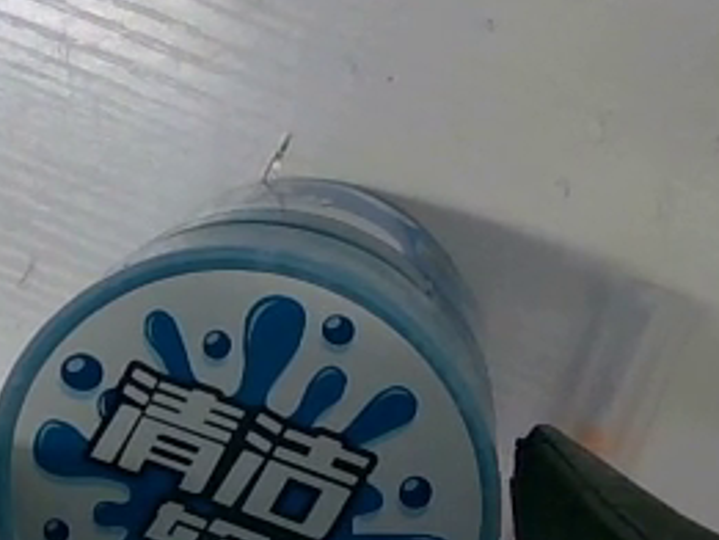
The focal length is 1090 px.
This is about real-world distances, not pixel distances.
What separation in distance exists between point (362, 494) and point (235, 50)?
0.091 meters

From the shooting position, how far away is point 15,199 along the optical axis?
0.639ft

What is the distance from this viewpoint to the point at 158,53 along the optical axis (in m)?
0.188

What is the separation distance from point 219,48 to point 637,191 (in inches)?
2.98

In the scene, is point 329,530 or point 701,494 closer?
point 329,530

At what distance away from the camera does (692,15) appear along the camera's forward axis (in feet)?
0.594

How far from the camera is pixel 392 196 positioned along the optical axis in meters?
0.190

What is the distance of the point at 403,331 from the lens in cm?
12.1

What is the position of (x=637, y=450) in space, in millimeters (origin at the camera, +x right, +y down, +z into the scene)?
(50, 32, 195)

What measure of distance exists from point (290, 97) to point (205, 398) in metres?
0.078

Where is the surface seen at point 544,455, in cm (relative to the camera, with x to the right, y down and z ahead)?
(2.3, 2.3, 13.5)

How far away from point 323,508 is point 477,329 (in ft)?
0.242

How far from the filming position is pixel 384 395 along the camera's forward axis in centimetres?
12.3

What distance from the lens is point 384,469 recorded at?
0.125 metres

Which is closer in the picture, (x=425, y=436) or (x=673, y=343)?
(x=425, y=436)

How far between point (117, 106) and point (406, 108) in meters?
0.051

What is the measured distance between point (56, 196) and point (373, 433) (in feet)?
0.313

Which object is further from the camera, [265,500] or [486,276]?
[486,276]

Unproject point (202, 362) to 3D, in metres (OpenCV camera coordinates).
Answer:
(-0.018, 0.011, 0.123)

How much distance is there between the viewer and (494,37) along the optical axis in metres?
0.184

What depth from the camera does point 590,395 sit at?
0.637 feet
